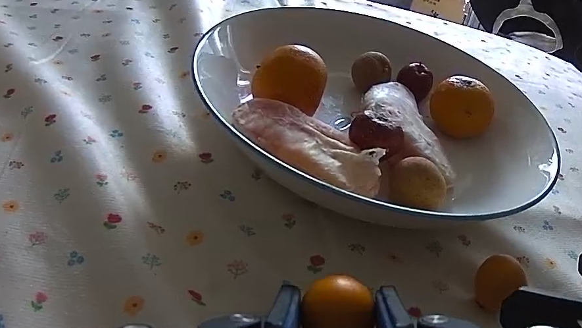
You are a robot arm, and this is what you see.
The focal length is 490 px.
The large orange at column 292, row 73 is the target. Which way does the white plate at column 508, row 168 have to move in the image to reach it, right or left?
left
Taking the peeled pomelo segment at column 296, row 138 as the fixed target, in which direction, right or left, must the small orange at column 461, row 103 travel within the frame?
left
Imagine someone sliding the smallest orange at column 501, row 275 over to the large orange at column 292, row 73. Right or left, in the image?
left
